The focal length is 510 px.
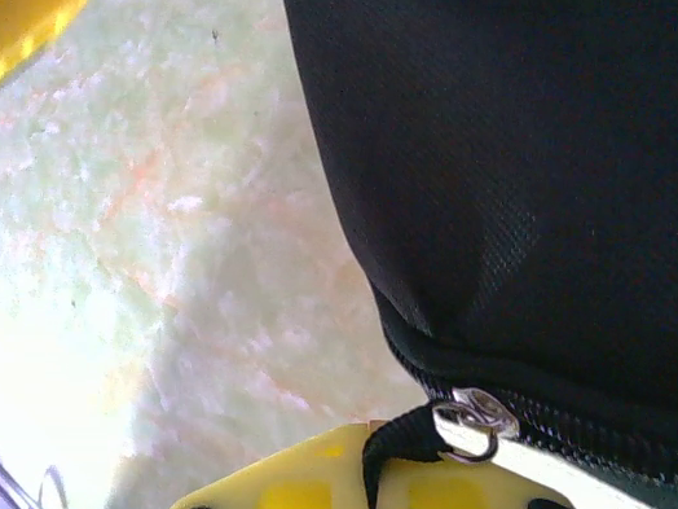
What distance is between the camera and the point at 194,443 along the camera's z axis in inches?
11.44

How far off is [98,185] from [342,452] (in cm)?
31.1

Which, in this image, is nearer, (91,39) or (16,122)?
(91,39)

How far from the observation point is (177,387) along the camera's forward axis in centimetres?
29.7

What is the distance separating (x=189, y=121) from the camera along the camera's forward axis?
0.913ft

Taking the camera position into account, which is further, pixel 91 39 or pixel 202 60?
pixel 91 39

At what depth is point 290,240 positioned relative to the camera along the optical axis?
23.9cm

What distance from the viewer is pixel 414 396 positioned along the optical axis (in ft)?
0.672

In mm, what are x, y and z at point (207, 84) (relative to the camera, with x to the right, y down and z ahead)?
(-69, -90, 268)

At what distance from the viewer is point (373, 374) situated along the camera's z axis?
216 millimetres

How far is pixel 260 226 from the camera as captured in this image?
0.822 feet

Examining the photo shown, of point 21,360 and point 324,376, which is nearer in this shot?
point 324,376

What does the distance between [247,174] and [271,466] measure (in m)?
0.196

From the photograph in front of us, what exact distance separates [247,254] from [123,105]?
0.457 ft

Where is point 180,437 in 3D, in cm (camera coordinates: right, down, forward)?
(-9.2, 10.7, 29.8)

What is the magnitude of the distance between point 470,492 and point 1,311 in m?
0.477

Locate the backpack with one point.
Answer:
(563, 158)

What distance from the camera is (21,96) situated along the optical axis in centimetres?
39.4
